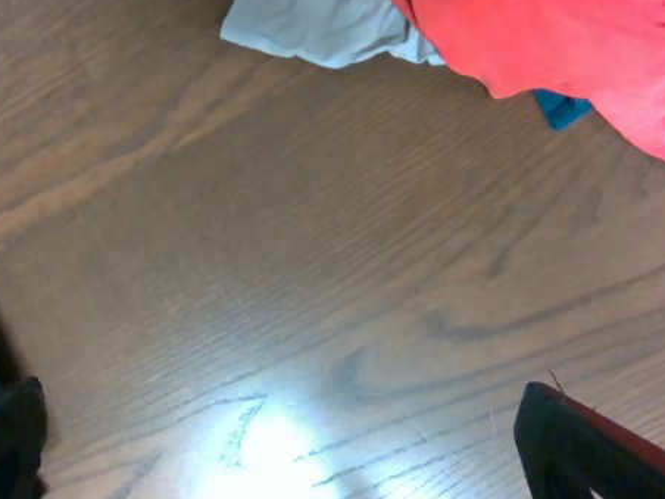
Looking at this photo, what's the depth of the point at (249,286)? No need to be exact. Answer: approx. 0.33 m
camera to the point at (496,233) distance pls
No need to be exact. Answer: approx. 0.34 m
Camera distance of the point at (603,171)? No need to be exact. Answer: approx. 0.34 m
